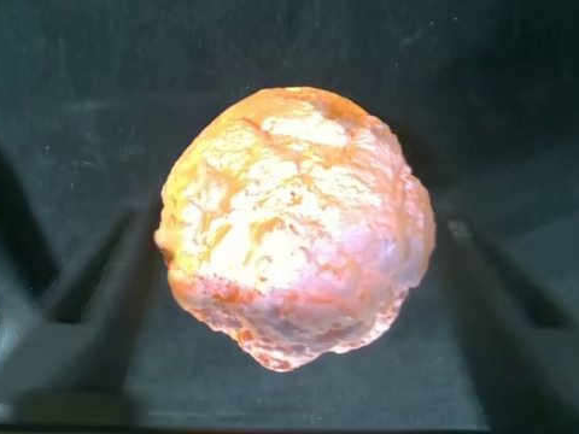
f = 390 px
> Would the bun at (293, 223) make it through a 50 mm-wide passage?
No
